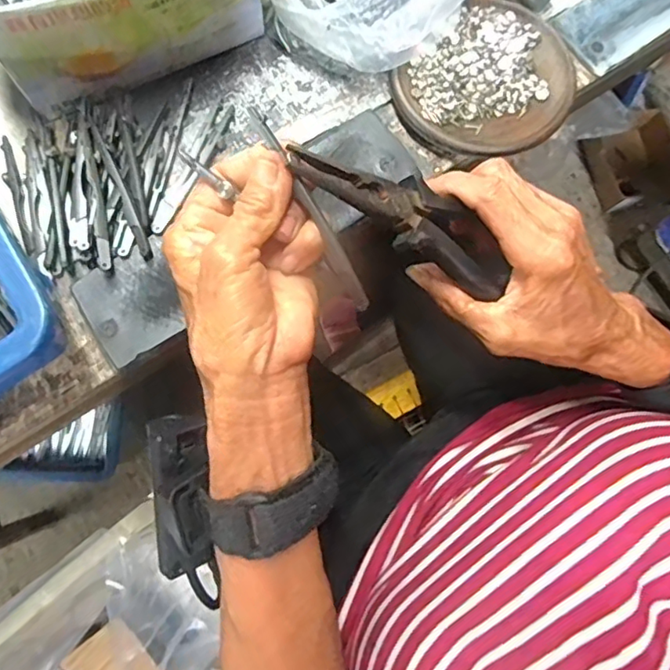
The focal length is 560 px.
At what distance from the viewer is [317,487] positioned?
25.5 cm

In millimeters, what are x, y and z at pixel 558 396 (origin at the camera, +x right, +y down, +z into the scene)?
(140, 36, 382)

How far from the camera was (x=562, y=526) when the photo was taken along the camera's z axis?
1.009 feet

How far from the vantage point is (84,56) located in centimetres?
29.7

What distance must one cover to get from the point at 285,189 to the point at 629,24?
0.965 ft

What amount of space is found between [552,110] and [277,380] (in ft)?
0.829

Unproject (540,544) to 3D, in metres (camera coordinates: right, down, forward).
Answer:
(0.100, 0.101, 0.308)

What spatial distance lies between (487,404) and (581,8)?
0.904 ft

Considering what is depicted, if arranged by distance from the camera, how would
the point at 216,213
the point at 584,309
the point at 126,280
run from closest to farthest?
the point at 216,213 → the point at 584,309 → the point at 126,280

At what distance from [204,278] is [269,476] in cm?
8.8

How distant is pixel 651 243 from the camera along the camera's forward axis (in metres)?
0.947

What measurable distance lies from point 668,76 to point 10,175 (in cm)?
121.8

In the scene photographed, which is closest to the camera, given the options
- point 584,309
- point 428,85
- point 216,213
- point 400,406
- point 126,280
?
point 216,213

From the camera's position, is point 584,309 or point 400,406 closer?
point 584,309

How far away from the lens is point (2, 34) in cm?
26.0

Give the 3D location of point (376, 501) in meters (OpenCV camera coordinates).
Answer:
(0.025, 0.107, 0.398)

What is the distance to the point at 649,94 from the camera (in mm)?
1097

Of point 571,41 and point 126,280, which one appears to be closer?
point 126,280

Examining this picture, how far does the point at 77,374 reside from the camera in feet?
1.037

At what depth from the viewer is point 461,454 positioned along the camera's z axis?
36.9cm

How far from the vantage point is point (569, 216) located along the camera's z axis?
282mm

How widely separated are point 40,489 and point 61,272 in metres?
0.682

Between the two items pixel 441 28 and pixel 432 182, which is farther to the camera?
pixel 441 28
